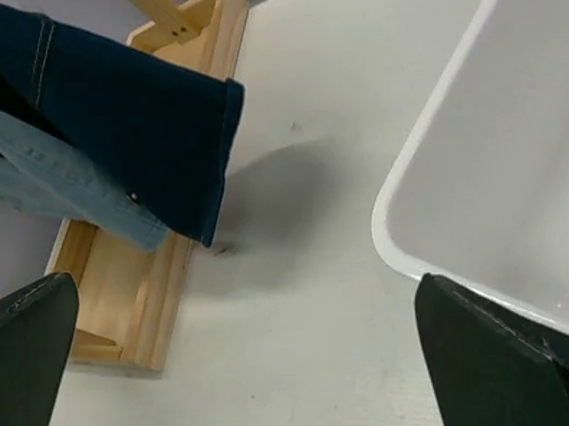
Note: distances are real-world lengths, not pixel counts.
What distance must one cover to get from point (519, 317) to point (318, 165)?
1.748 feet

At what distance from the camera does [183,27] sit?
35.88 inches

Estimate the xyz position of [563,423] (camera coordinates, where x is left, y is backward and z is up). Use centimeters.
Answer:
(-3.9, -8.1, -2.9)

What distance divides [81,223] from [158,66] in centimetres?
42.8

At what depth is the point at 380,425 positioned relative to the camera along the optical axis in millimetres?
467

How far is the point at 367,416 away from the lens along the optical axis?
47.7cm

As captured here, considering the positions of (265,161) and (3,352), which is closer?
(3,352)

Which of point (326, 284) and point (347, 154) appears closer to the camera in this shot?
point (326, 284)

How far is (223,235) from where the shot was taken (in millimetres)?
683

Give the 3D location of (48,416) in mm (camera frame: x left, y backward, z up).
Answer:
(56, -130, -48)

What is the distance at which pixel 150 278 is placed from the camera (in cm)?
64.9

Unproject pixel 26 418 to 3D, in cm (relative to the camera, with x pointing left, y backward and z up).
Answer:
(5.4, -11.5, -4.3)

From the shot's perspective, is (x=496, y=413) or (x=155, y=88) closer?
(x=496, y=413)

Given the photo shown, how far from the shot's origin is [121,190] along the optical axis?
515 mm

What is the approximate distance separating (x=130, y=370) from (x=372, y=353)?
329 mm

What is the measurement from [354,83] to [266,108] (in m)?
0.13

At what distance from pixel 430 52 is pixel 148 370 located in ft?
1.57

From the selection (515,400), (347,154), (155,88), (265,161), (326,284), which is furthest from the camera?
(265,161)

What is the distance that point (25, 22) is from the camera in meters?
0.44

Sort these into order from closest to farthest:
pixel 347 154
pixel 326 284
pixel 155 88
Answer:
pixel 155 88, pixel 326 284, pixel 347 154

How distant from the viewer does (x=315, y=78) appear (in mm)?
705

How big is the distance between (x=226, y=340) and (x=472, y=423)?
51.3 centimetres

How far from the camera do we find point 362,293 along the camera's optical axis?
0.53 metres
